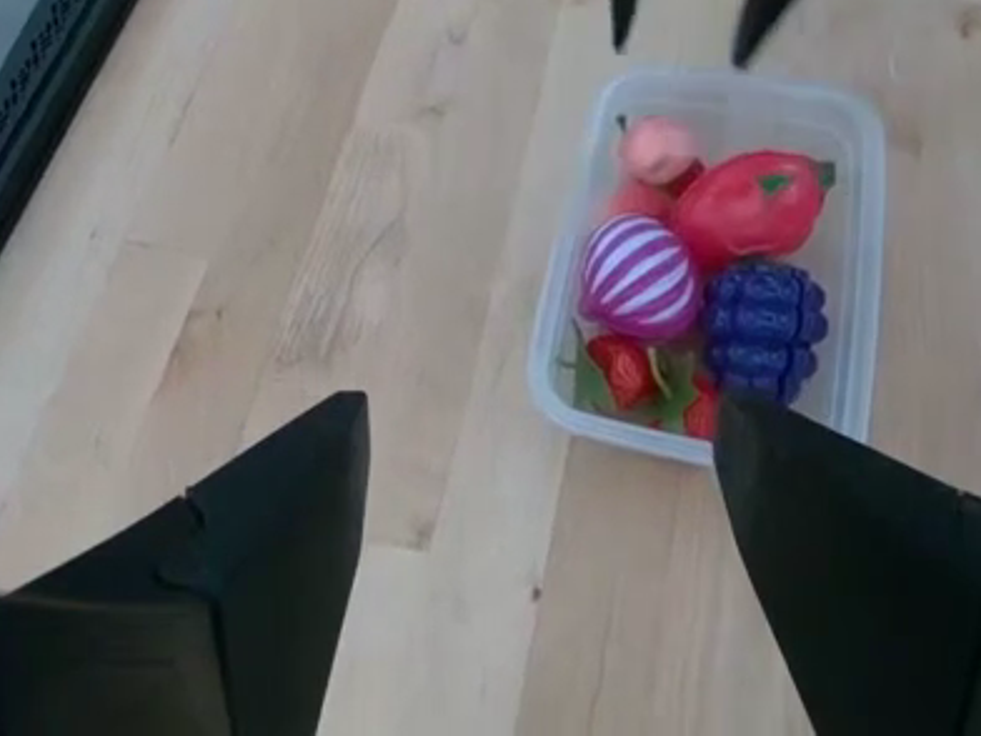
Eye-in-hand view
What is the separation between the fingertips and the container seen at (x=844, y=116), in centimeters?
29.4 cm.
